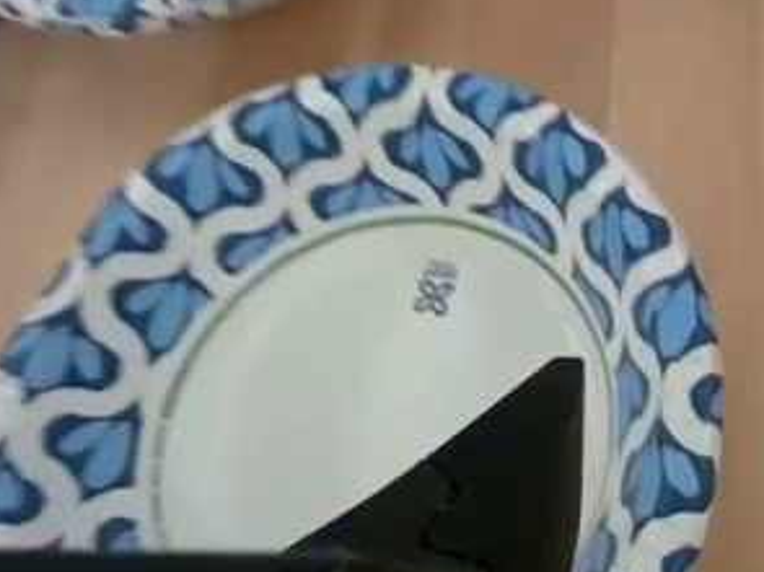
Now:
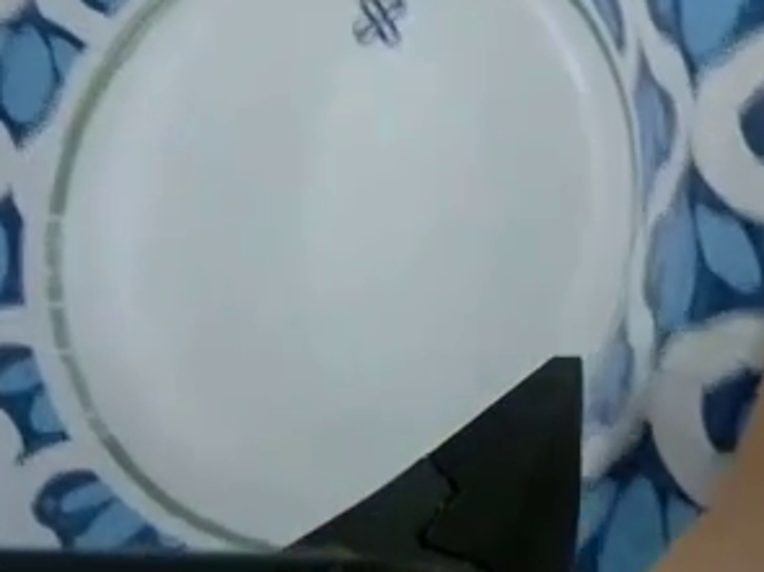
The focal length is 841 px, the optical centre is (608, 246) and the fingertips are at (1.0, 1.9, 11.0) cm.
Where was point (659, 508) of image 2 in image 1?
out of view
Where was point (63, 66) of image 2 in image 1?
[194, 309]
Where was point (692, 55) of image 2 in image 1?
[663, 356]
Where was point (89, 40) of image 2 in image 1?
[216, 292]
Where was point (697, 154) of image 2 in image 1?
[663, 414]
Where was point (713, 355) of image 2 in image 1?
[668, 538]
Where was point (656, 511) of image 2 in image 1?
out of view
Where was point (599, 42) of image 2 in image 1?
[589, 327]
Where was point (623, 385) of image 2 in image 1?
[608, 557]
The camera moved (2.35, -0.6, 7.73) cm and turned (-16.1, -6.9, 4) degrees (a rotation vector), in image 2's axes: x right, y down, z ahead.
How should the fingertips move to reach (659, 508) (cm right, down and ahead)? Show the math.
Same point in image 1: out of view, so can't triangulate
Depth ≈ 10.5 cm
Right of the camera = (x - centre x) · depth / focal length = (659 - 608) · 10.5 / 841 = 0.6 cm
Down from the camera = (y - centre y) · depth / focal length = (508 - 246) · 10.5 / 841 = 3.3 cm
Offset = (right, down, depth) - fingertips = (0.6, 3.3, 10.5) - (1.0, 1.9, 11.0) = (-0.4, 1.4, -0.5) cm
Would the fingertips close on that exact spot? maybe
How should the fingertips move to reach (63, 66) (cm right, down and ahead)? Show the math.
Same point in image 1: (194, 309)
Lens distortion: small
Without the rotation = (194, 309) rotated by (16.1, 6.9, -4) degrees = (306, 97)
Shift in x = 306 - 63 = 243 px
Pixels from centre = 306 - 608 = -302 px
Depth = (focal length · move right - pixels from centre · move ahead) / shift = (841 · 2.35 - (-302) · 7.73) / 243 = (1976.35 - (-2334.46)) / 243 = 4310.81 / 243 = 17.7 cm
Right of the camera ≈ -11.6 cm
Down from the camera ≈ -3.9 cm
Offset = (right, down, depth) - fingertips = (-11.6, -3.9, 17.7) - (1.0, 1.9, 11.0) = (-12.6, -5.8, 6.7) cm
Would the fingertips close on that exact spot? no
